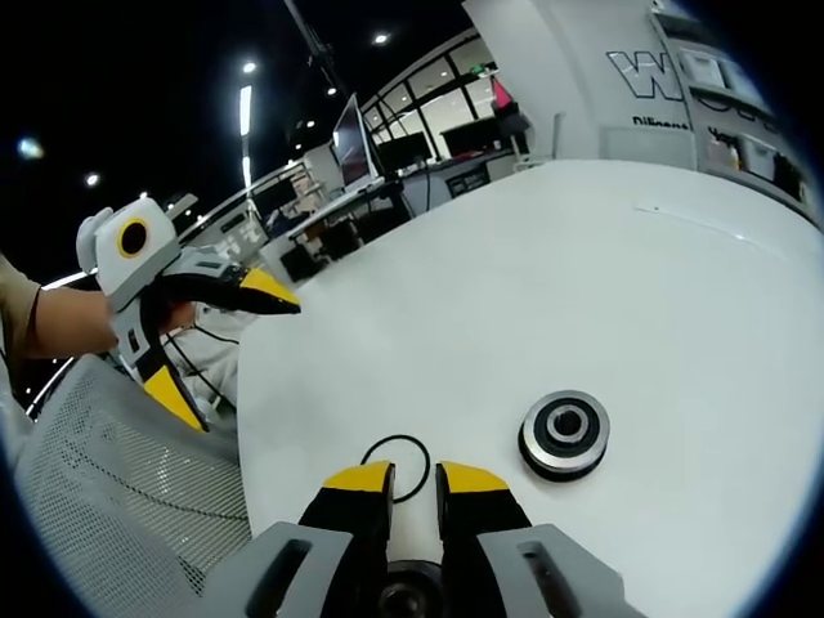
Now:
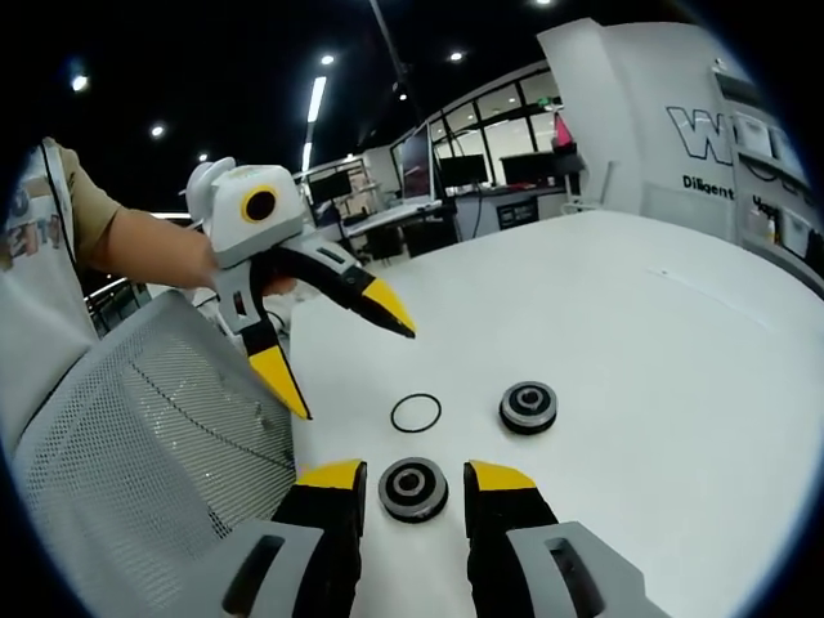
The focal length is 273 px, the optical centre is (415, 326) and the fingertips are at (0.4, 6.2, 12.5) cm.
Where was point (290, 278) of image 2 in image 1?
[186, 304]
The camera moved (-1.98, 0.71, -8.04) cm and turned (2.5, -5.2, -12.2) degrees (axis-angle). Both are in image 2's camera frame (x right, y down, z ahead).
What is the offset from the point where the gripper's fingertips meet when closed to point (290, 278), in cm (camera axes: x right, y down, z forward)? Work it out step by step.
In image 1: (186, 304)
Lens distortion: too large to triangulate
Depth ≈ 22.4 cm
Right of the camera ≈ -11.2 cm
Down from the camera ≈ -4.3 cm
Offset = (right, down, depth) − fingertips = (-11.2, -4.3, 22.4) − (0.4, 6.2, 12.5) = (-11.6, -10.5, 9.9) cm
Between the fingers? no
